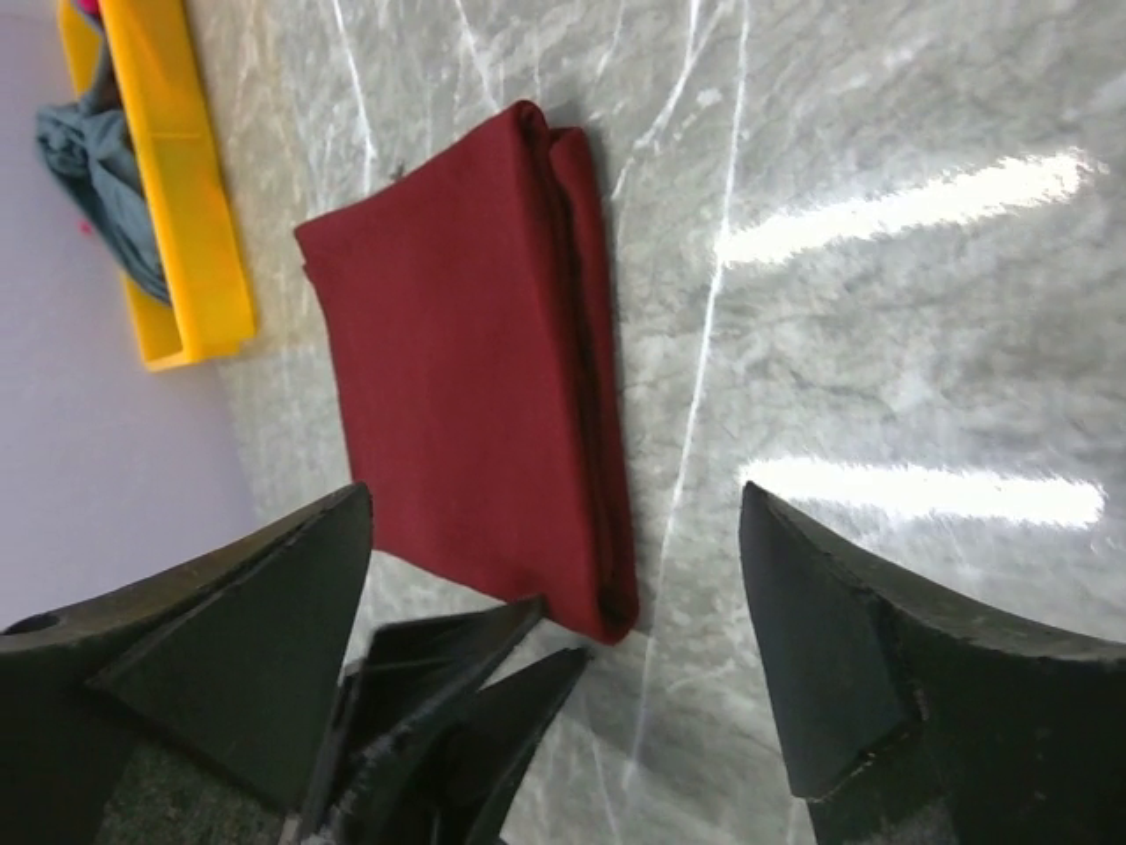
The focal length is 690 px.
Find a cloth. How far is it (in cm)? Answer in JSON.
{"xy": [463, 280], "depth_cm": 30.3}
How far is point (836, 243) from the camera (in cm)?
19.0
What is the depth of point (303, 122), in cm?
44.7
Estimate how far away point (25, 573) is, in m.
0.702
